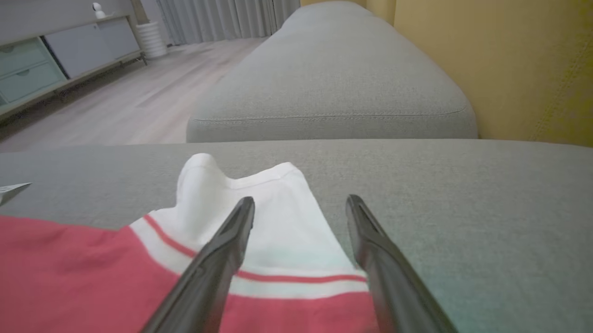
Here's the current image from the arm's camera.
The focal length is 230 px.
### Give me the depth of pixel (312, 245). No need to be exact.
0.14 m

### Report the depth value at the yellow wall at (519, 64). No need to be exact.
0.33 m

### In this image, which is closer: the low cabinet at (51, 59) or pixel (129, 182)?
pixel (129, 182)

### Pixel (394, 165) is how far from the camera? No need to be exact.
0.21 m

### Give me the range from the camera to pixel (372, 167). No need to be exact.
0.21 m

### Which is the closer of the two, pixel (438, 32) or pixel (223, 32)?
pixel (438, 32)

